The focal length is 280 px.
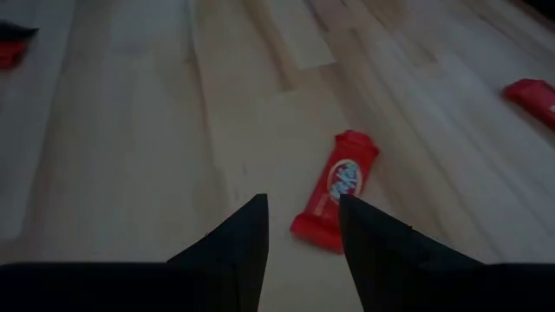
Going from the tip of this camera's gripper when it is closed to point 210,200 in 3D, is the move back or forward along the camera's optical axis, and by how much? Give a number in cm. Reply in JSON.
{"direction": "forward", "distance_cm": 9.2}

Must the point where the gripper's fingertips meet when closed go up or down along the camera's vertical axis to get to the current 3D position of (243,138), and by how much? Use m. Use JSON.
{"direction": "up", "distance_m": 0.035}

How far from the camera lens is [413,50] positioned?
0.947 feet

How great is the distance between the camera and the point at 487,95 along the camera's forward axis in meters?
0.251

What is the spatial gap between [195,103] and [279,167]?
103 mm

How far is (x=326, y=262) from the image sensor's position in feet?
0.576

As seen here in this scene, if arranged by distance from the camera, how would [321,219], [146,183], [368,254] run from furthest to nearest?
[146,183] → [321,219] → [368,254]

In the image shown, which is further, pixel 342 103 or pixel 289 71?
pixel 289 71

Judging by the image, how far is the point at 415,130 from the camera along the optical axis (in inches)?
9.11

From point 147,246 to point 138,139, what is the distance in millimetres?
94

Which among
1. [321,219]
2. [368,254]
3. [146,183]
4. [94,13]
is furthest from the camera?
[94,13]

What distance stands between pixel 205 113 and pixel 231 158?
0.054m

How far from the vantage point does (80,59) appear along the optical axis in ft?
0.968

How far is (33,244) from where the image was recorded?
0.610ft

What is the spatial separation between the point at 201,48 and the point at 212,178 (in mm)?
163

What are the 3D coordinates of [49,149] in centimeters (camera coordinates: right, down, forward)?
(-19.0, -0.7, 23.0)

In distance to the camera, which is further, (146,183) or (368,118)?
(368,118)

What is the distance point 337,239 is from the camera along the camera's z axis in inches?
6.97

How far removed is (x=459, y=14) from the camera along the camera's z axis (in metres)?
0.323

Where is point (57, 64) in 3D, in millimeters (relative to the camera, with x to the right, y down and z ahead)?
(-232, -98, 291)

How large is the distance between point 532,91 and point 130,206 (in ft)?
1.107

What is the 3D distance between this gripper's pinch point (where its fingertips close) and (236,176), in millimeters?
111

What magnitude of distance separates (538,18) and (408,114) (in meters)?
0.225

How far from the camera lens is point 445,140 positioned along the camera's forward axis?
22.5 centimetres

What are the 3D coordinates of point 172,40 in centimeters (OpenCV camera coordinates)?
(-11.9, -13.0, 31.0)

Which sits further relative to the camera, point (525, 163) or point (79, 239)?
point (525, 163)

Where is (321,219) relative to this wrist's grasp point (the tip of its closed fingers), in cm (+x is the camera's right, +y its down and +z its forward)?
(1.6, 2.1, 7.3)
